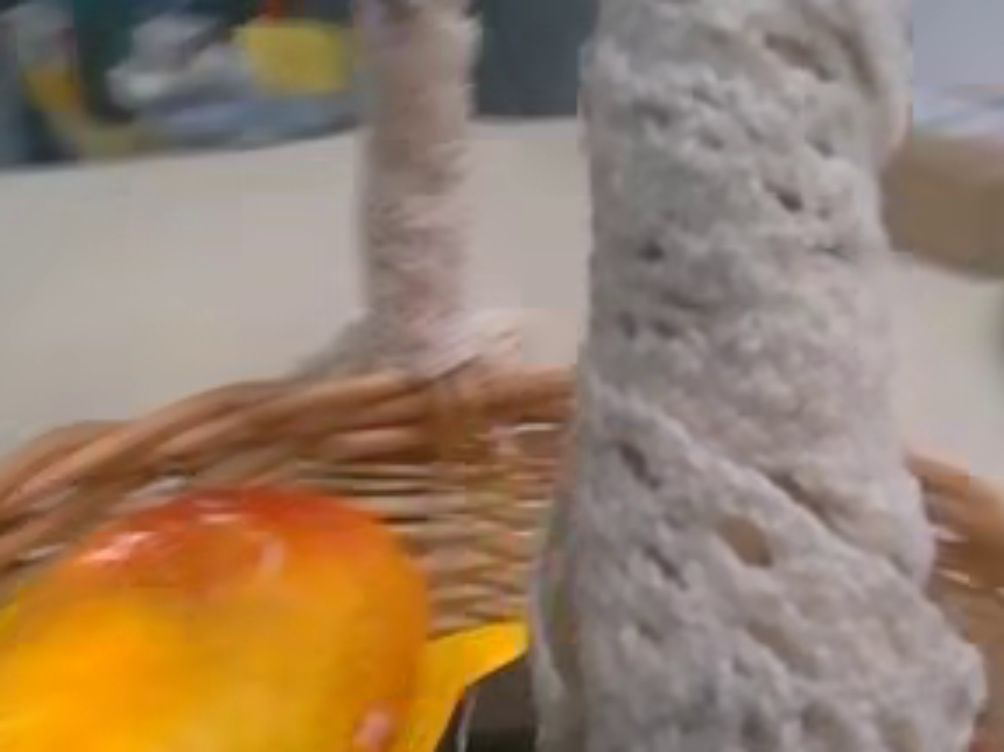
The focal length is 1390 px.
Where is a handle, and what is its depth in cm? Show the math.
Pixel: (732, 449)
Edges: (540, 587), (928, 587)
Apparent span = 928 - 540 = 388 px
Physical span ≈ 1.8 cm
Depth = focal length · physical span / apparent span = 1390 · 1.8 / 388 = 6.4 cm
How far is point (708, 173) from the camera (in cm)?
6.2
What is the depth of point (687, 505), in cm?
6.1
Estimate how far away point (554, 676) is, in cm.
6.6
